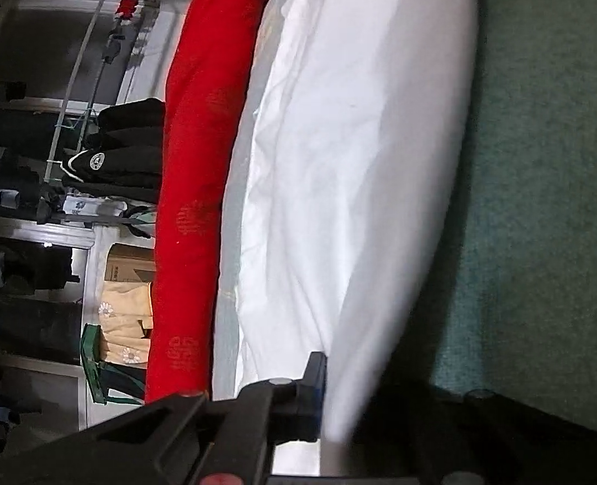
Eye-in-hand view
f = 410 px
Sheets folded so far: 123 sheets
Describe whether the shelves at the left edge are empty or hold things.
The shelves hold things, including dark clothes.
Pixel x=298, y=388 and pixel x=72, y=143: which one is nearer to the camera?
It's pixel x=298, y=388.
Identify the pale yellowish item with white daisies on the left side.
It looks like a piece of cloth with a flower print.
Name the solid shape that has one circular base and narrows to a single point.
A cone
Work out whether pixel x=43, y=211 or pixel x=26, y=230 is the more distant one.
Looks like pixel x=26, y=230.
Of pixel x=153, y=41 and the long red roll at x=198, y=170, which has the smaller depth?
That's the long red roll at x=198, y=170.
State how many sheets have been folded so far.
So far, 123 sheets have been folded.
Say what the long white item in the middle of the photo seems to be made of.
Soft fabric
